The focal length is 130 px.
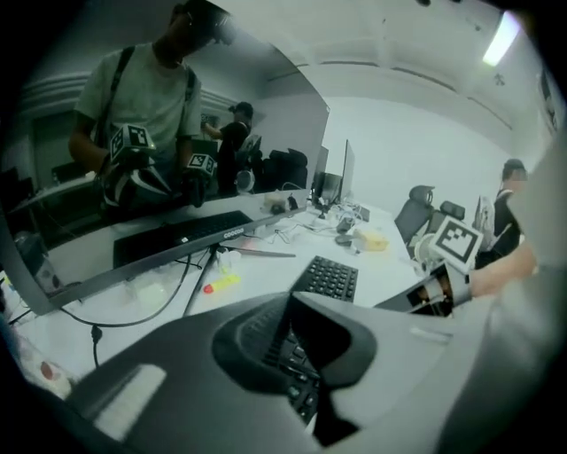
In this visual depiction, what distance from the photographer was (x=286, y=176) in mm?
311

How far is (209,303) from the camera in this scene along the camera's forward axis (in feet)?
0.676

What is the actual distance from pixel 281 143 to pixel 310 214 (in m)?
0.556

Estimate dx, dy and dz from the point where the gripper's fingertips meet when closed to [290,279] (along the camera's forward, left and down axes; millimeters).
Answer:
(195, -1, 73)

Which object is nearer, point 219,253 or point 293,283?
point 219,253

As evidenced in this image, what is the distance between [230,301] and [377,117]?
7.606 feet

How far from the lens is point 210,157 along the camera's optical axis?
152 millimetres

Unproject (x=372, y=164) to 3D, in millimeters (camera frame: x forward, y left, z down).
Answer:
(1504, -1149, -829)

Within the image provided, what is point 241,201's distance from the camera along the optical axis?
0.231 m

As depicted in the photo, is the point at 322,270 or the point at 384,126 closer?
the point at 322,270

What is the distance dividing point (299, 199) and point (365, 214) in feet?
2.605

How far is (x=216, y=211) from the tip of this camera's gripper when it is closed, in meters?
0.166

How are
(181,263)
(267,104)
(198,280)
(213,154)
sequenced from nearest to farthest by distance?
(213,154), (267,104), (198,280), (181,263)

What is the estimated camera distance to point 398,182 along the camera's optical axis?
4.630 feet

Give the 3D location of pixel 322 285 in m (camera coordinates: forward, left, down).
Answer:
(0.270, -0.078, 0.129)

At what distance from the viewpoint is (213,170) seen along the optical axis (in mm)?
164

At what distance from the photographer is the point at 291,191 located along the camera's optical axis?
0.355 metres

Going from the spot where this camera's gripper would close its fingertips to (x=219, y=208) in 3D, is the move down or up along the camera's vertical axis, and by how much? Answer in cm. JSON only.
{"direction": "up", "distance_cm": 8.2}

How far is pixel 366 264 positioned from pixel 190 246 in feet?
1.572

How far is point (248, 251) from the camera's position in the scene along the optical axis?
0.341 meters

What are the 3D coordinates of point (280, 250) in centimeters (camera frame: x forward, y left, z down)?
(40.5, 1.8, 7.4)

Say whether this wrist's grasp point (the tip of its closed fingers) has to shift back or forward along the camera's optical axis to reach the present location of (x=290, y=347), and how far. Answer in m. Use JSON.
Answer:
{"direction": "forward", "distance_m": 0.044}

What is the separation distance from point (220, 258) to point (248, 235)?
181 millimetres

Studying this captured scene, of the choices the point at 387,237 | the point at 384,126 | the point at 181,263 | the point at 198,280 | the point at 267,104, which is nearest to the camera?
the point at 267,104

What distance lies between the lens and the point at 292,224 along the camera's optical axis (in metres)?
0.593

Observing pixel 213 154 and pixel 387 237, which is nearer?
pixel 213 154
